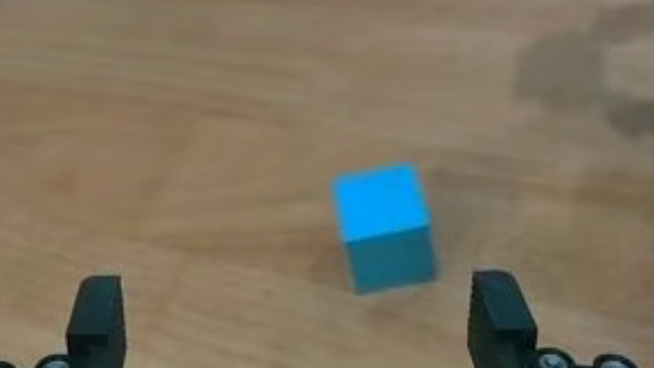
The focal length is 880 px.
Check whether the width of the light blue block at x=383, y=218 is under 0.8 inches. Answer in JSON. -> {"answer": false}
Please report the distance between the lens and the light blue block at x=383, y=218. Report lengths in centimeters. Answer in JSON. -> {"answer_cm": 30.3}
